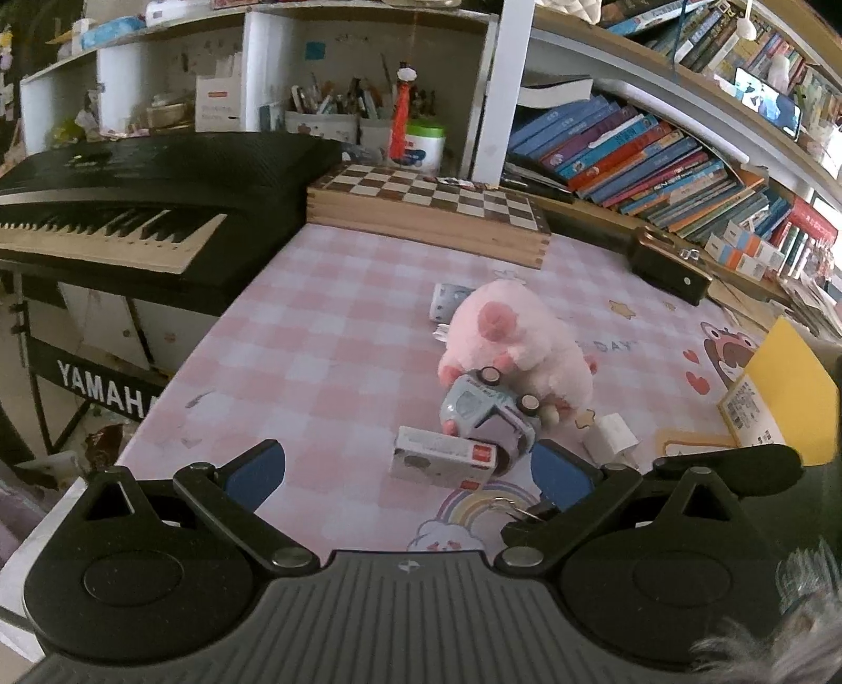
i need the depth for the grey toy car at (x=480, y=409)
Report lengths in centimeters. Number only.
22
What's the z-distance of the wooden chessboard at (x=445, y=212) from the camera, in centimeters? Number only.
42
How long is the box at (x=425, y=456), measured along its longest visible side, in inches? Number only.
2
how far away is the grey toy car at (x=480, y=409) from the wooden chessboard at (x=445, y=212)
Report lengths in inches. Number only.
11
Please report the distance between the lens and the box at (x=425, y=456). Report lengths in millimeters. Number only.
203
